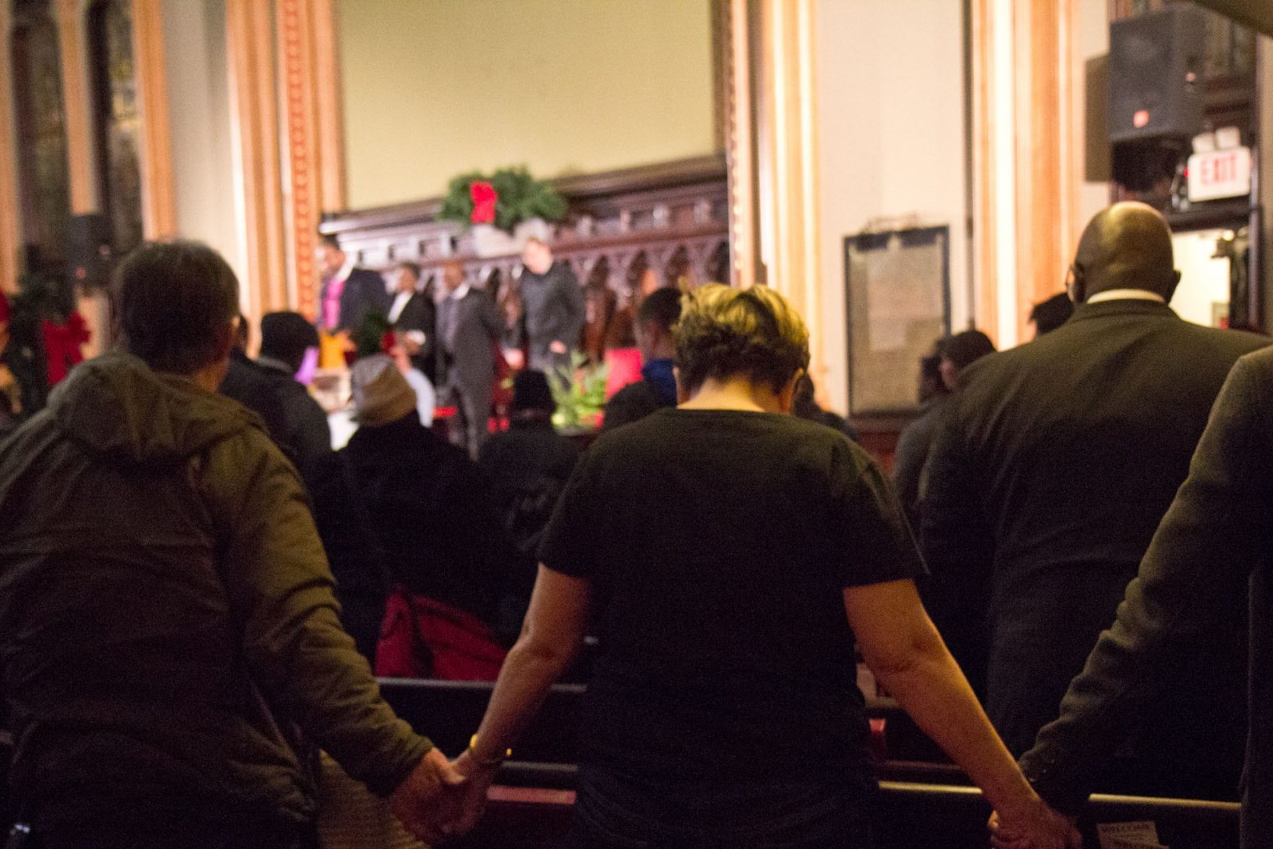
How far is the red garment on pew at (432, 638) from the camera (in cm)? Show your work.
Endpoints: (376, 649), (505, 650)
Physical size ≈ 28.7 cm
Size in the image = sqrt((505 - 376)^2 + (650 - 649)^2) = 129 px
Focal length ≈ 1250 px
Depth = focal length * physical size / size in the image = 1250 * 28.7 / 129 = 278.1 cm
